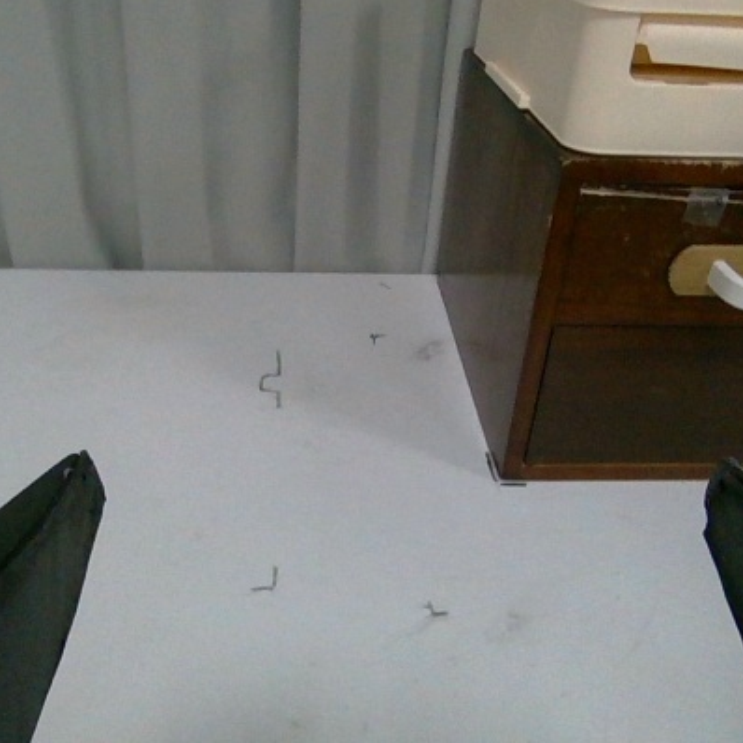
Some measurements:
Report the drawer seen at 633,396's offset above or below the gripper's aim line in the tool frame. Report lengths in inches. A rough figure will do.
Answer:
It's 8 inches down in the gripper's frame.
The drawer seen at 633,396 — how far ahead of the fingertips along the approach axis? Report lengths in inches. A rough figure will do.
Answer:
11 inches in the pointing direction.
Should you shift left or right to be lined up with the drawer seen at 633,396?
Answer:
I'd say right.
